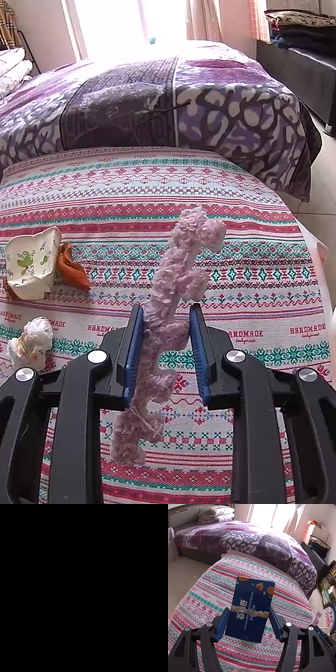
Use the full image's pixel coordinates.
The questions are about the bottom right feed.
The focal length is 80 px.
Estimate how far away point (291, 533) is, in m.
1.62
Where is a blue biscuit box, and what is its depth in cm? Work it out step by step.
Pixel: (250, 609)
Endpoints: (231, 604), (269, 613)
Size in the image = √((269 − 231)² + (613 − 604)²) = 39 px
Real size ≈ 5.2 cm
Distance = focal length × real size / size in the image = 80 × 5.2 / 39 = 10.7 cm
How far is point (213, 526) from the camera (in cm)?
73.1
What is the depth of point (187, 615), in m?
0.22
